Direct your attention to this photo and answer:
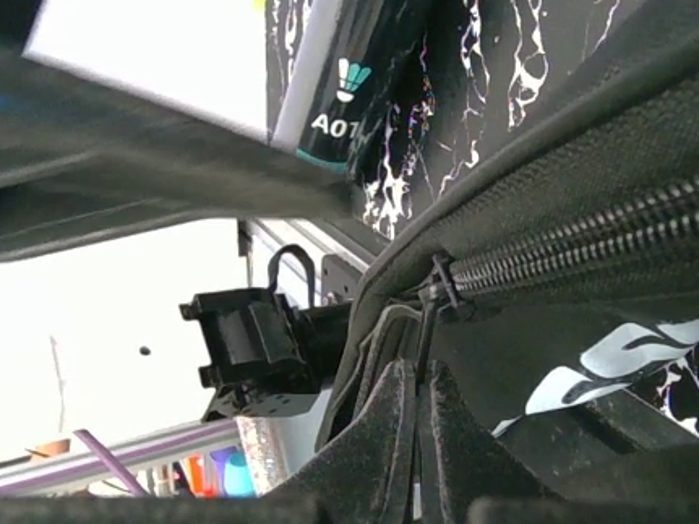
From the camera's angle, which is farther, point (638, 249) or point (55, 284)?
point (55, 284)

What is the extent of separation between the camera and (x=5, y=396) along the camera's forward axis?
0.401m

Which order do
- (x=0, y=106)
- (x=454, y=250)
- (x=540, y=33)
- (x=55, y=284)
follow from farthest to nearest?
1. (x=55, y=284)
2. (x=540, y=33)
3. (x=454, y=250)
4. (x=0, y=106)

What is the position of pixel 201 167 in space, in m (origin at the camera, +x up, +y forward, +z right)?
(0.013, 0.099, -0.020)

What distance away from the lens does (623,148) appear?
0.087 m

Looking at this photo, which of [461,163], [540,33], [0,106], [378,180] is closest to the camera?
[0,106]

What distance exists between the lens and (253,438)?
2.645 feet

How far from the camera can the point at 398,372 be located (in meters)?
0.131

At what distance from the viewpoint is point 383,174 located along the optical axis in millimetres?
508

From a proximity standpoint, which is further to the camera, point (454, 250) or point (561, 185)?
point (454, 250)

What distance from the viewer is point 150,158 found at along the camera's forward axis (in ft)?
0.319

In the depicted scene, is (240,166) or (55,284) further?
(55,284)

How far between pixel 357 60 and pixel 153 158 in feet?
1.117

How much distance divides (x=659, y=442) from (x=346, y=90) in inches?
10.62

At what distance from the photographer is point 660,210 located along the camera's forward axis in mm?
84

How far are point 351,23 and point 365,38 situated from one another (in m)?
0.011

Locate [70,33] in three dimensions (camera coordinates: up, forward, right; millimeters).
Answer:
(208, 673, -251)

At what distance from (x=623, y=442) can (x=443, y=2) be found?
0.268 meters

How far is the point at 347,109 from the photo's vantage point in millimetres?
449

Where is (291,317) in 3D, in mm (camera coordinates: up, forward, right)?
(-40, 509, -40)

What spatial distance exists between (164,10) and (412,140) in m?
0.356

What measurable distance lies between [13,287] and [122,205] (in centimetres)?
67.3

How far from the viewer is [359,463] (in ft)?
0.291
